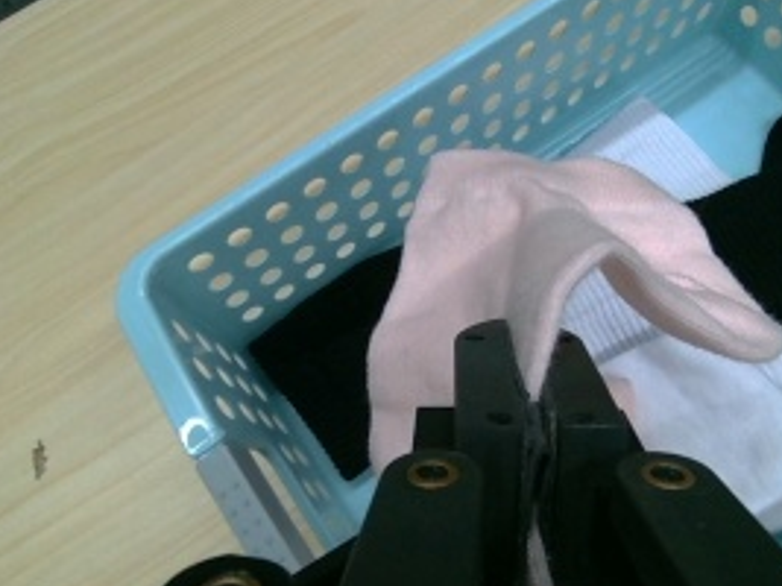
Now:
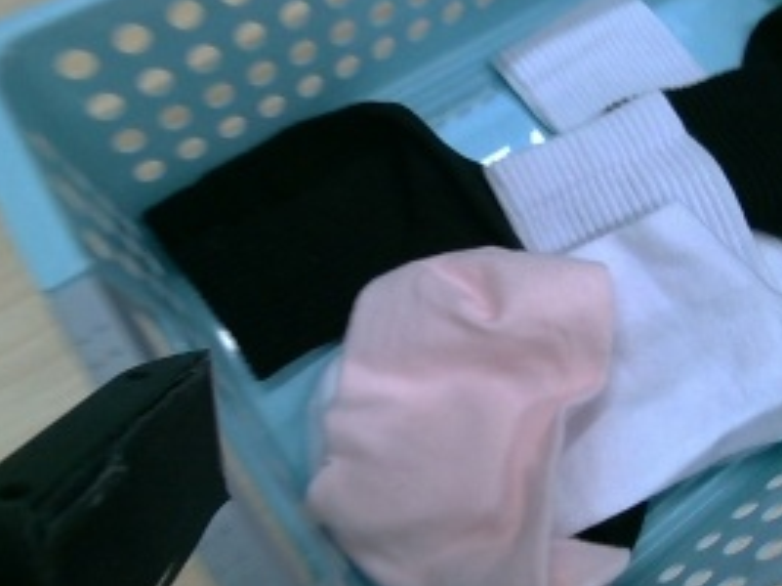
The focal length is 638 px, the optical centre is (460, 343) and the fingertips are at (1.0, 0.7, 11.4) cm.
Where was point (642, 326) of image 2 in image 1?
[668, 427]
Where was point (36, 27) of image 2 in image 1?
[175, 247]
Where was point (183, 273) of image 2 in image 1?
[281, 393]
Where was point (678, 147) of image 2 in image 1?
[696, 261]
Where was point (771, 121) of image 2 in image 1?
out of view
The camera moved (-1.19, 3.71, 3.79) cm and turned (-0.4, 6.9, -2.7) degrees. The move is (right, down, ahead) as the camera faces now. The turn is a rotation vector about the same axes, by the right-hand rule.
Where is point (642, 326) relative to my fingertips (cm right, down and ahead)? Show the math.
Same point in image 1: (668, 427)
Lens distortion: small
Without the rotation = (668, 427) rotated by (0.4, -6.9, 2.7) degrees = (582, 428)
Parallax in y = 428 - 326 = 102 px
Pixels from centre = 428 - 343 = 85 px
Depth = (focal length * move down - pixels from centre * move ahead) / parallax = (638 * 3.71 - 85 * 3.79) / 102 = (2366.98 - 322.15) / 102 = 2044.83 / 102 = 20.0 cm
Right of the camera = (x - centre x) * depth / focal length = (642 - 460) * 20.0 / 638 = 5.7 cm
Down from the camera = (y - centre y) * depth / focal length = (326 - 343) * 20.0 / 638 = -0.5 cm
From the fingertips = (right, down, depth) - fingertips = (5.7, -0.5, 20.0) - (1.0, 0.7, 11.4) = (4.7, -1.2, 8.6) cm
Would closing now pinch that exact spot? no
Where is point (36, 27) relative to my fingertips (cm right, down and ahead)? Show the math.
Same point in image 1: (175, 247)
Lens distortion: small
Without the rotation = (175, 247) rotated by (0.4, -6.9, 2.7) degrees = (82, 220)
Parallax in y = 220 - 27 = 193 px
Pixels from centre = 220 - 343 = -123 px
Depth = (focal length * move down - pixels from centre * move ahead) / parallax = (638 * 3.71 - (-123) * 3.79) / 193 = (2366.98 - (-466.17)) / 193 = 2833.15 / 193 = 14.7 cm
Right of the camera ≈ -9.9 cm
Down from the camera ≈ -7.4 cm
From the fingertips = (right, down, depth) - fingertips = (-9.9, -7.4, 14.7) - (1.0, 0.7, 11.4) = (-10.9, -8.1, 3.3) cm
Would closing now pinch that exact spot? no
